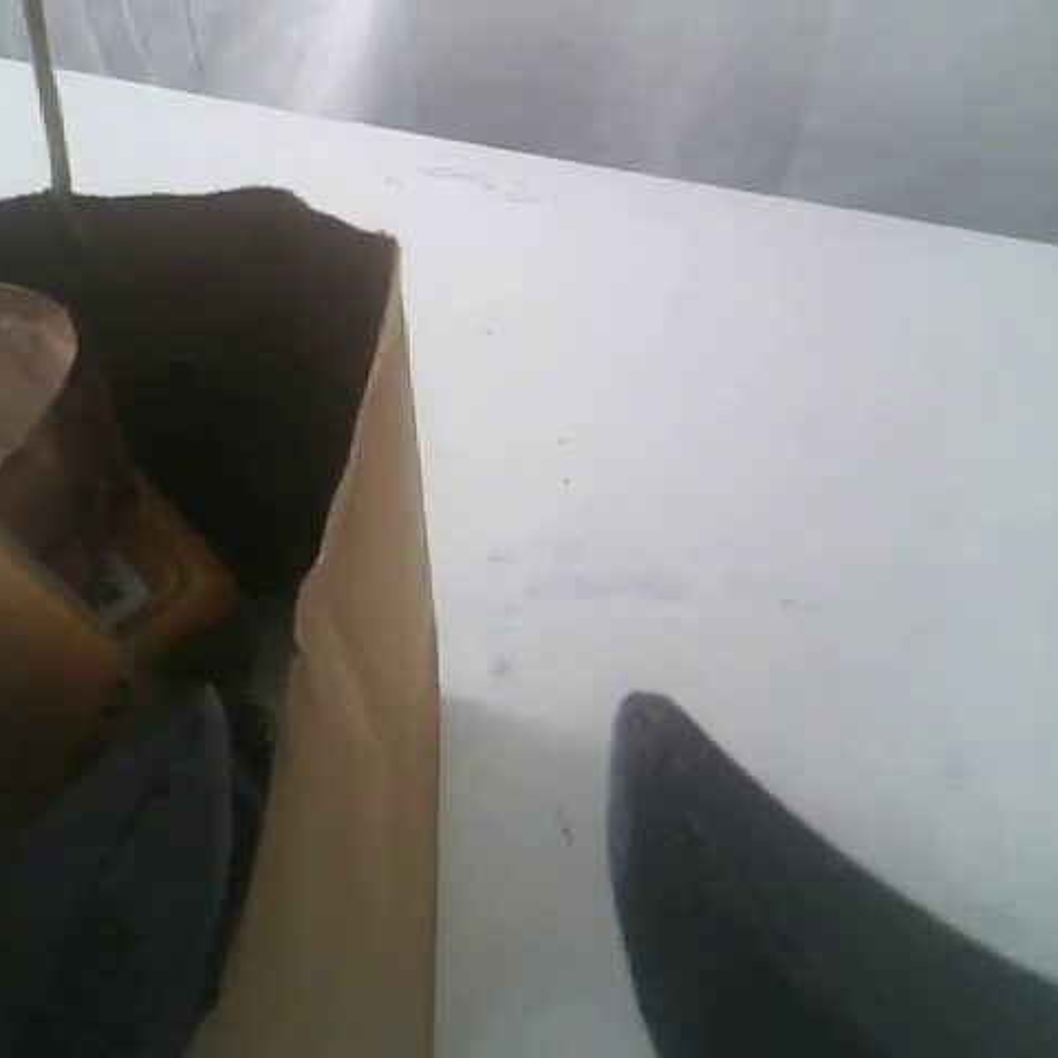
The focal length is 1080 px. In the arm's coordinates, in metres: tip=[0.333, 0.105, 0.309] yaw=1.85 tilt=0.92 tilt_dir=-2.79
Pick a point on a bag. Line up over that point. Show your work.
Bag: pixel (236, 314)
Spot straight below the gripper: (476, 1046)
Gap right in the image ≈ -0.047 m
Gap up in the image ≈ 0.132 m
Image right, in the arm's axes = (cos(yaw), sin(yaw)) = (cos(1.85), sin(1.85)) = (-0.276, 0.961)
Image up, in the arm's axes = (-sin(yaw), cos(yaw)) = (-0.961, -0.276)
Move = gap right × image right + gap up × image up = -0.047 × (-0.276, 0.961) + 0.132 × (-0.961, -0.276) = (-0.114, -0.082) m
Target = tip + move = (0.333, 0.105) + (-0.114, -0.082) = (0.219, 0.023) m
Length of the move = √((-0.114)² + (-0.082)²) = 0.140 m
Lined up to begin with (within 0.02 m)? 0.140 ≥ 0.02, so no
